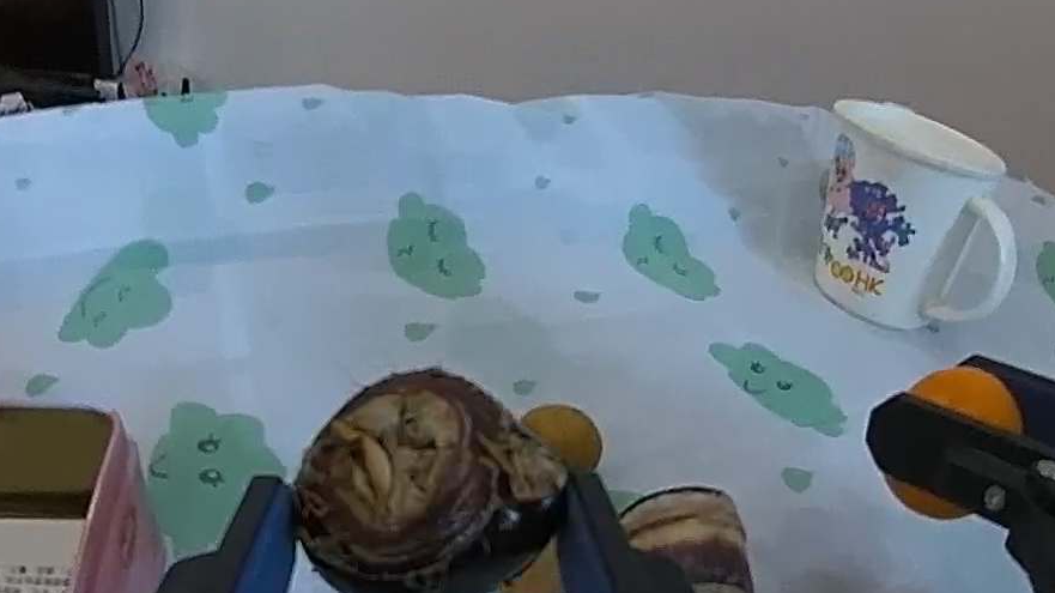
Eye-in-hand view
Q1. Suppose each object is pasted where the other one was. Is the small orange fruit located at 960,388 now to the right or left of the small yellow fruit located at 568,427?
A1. Left

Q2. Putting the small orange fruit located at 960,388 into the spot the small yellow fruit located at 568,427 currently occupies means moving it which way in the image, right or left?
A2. Left

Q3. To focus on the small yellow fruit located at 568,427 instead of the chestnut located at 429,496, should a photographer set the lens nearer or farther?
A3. Farther

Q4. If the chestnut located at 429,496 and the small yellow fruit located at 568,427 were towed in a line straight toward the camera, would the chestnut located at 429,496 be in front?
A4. Yes

